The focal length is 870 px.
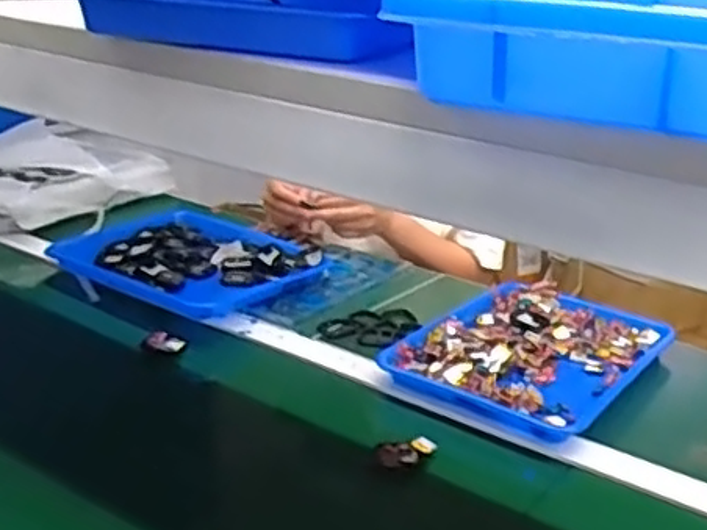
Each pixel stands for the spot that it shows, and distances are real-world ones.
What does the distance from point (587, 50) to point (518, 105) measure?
0.114 feet

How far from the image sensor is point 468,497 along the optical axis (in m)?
0.781

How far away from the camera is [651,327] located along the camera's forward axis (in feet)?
3.416

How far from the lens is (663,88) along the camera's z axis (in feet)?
0.931

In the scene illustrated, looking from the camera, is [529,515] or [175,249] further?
[175,249]

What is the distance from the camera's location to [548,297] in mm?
1096

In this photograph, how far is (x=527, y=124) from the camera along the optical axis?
0.320 m

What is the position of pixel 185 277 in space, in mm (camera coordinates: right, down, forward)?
(-209, 14, 1149)

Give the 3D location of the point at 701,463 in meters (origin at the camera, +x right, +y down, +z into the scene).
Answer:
(0.335, 0.192, 0.824)

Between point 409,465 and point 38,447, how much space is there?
1.232m

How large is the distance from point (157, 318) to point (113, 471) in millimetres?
1005

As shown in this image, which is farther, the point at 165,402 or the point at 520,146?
the point at 165,402

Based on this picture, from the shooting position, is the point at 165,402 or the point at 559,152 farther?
the point at 165,402

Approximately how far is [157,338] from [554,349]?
44.5 cm

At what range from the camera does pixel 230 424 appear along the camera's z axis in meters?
2.266

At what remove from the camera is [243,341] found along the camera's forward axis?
1035 millimetres

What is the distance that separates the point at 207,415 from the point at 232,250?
3.106 ft

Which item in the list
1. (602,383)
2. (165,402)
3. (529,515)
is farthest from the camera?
(165,402)

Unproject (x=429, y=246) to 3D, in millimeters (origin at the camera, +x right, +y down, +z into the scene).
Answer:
(113, -28, 1277)

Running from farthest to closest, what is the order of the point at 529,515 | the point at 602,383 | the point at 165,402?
1. the point at 165,402
2. the point at 602,383
3. the point at 529,515

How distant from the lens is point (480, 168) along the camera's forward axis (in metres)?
0.351

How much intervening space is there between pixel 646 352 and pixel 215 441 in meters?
1.450

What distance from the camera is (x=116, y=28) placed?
44.2 centimetres
